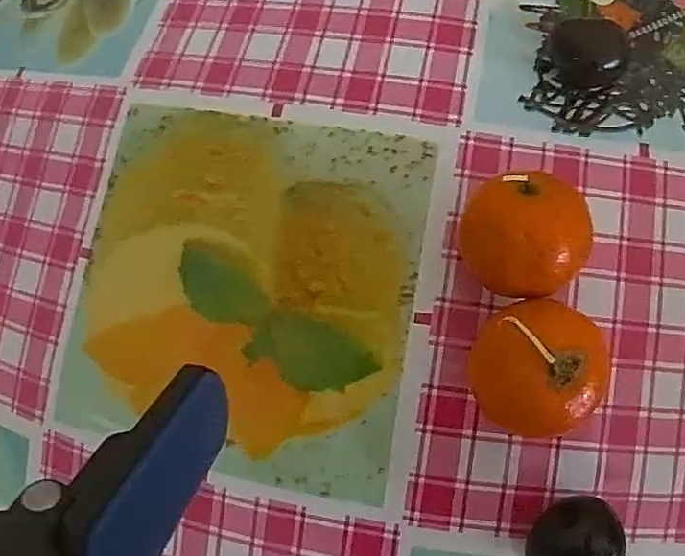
### Looking at this photo, what's the depth of pixel (x=259, y=109)?
19.0 cm

### I need the actual distance from pixel (x=629, y=220) to pixel (x=242, y=539), not the on-screen one.
15.4 cm

### From the viewpoint of this shot, is pixel (x=200, y=377) under 20 cm away? (Y/N)
Y

